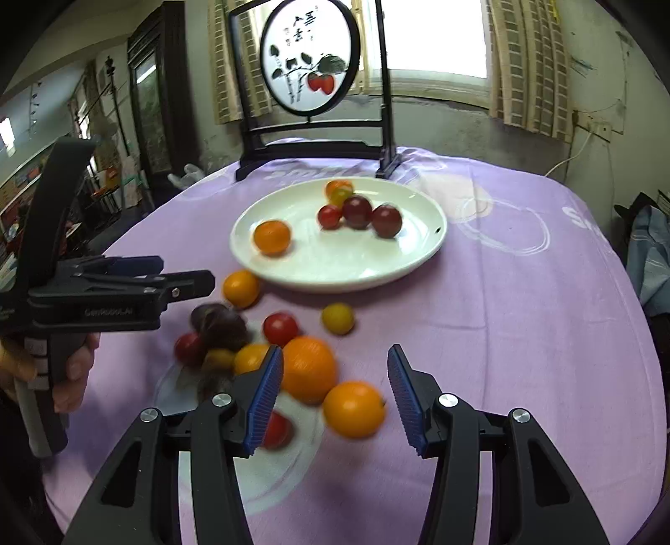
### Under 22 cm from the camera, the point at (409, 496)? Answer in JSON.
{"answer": true}

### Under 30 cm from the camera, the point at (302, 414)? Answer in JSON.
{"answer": true}

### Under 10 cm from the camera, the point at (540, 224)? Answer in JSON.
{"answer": false}

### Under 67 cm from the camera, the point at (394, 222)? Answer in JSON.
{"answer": true}

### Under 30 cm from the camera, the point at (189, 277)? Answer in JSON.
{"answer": true}

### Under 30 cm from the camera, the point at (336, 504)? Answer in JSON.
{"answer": true}

